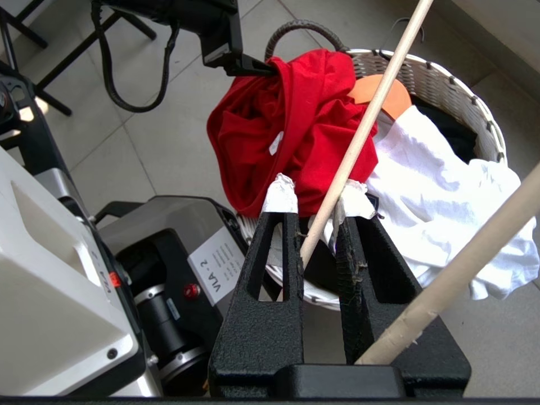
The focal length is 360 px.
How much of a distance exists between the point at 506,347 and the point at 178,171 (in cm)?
90.9

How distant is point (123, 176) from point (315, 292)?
90.2 centimetres

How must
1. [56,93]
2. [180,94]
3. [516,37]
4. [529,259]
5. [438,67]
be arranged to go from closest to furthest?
[529,259]
[438,67]
[516,37]
[180,94]
[56,93]

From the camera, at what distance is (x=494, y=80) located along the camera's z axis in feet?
2.518

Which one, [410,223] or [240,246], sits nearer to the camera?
[410,223]

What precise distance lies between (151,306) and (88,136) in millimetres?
823

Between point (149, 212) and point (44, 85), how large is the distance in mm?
822

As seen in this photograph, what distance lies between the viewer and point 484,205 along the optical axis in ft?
1.293

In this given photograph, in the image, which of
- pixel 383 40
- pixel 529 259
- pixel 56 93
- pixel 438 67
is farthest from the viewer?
pixel 56 93

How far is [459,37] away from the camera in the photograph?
0.818 m

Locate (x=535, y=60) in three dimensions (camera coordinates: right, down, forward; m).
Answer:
(0.478, -0.256, 0.643)

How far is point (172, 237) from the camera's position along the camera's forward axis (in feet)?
2.365

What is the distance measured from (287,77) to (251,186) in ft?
0.494

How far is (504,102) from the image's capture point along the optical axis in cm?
75.4

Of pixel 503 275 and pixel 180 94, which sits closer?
pixel 503 275

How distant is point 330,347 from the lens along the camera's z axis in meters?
0.797

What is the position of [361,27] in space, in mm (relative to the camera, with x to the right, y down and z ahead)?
(236, -450, 937)

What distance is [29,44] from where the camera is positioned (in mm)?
1597

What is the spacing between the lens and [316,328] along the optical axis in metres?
0.817

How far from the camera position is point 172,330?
731 millimetres

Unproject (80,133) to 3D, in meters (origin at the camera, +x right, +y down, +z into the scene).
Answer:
(-0.673, -0.247, 1.336)

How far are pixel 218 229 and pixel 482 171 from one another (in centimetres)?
43.4
